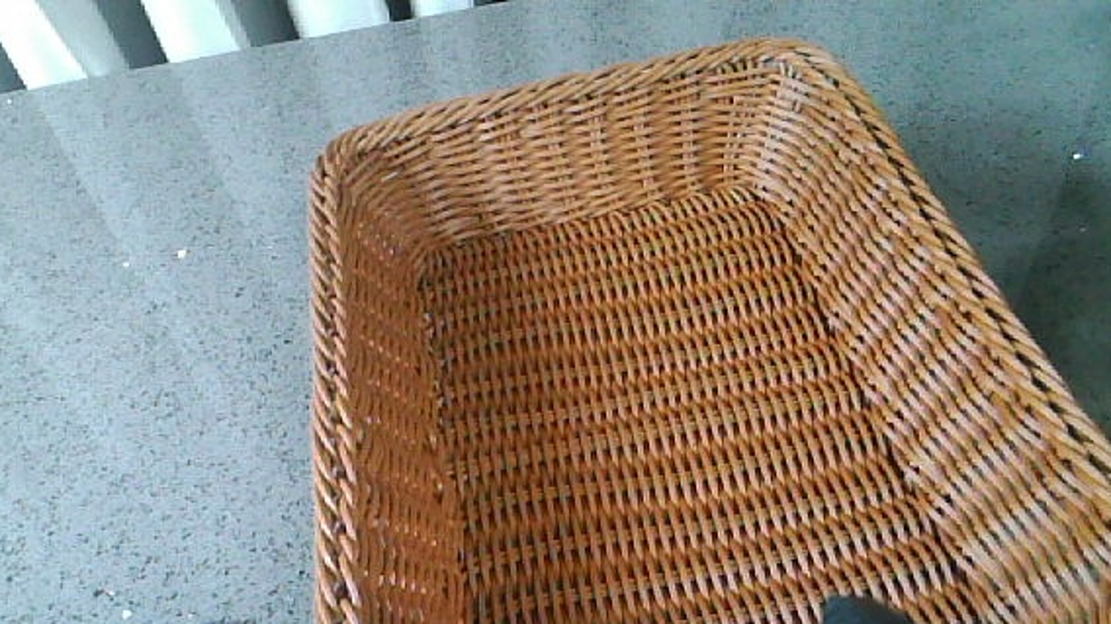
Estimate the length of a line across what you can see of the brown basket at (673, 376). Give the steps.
True span ≈ 23.5 cm
Edge pixels: (317, 533), (1056, 378)
Apparent span = sqrt((1056 - 317)^2 + (533 - 378)^2) = 755 px
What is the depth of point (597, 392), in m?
0.390
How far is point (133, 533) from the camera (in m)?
0.388
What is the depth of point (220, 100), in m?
0.580
